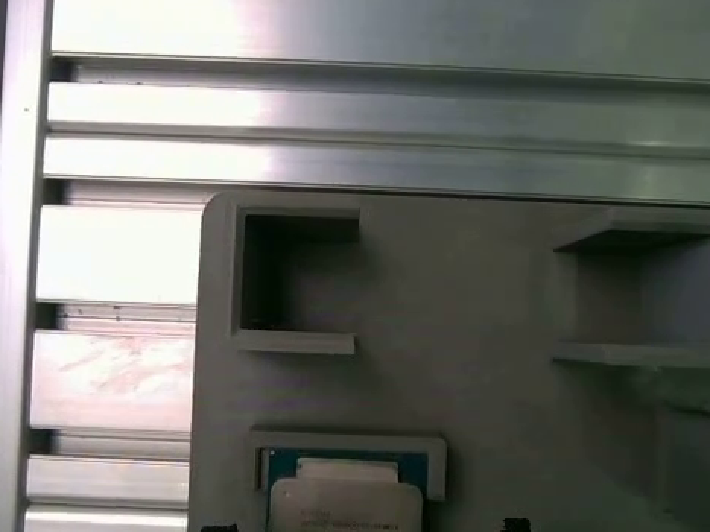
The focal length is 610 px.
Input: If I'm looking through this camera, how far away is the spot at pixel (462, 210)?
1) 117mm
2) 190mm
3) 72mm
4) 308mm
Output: 2
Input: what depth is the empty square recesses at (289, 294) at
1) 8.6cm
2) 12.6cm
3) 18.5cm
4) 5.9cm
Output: 3
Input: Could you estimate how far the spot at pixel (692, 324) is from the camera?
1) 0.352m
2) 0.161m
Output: 2
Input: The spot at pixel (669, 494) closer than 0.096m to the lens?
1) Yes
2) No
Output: 2
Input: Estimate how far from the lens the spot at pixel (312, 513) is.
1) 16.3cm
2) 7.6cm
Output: 1
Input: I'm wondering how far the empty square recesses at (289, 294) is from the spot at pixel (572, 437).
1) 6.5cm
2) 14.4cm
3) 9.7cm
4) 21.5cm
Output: 3
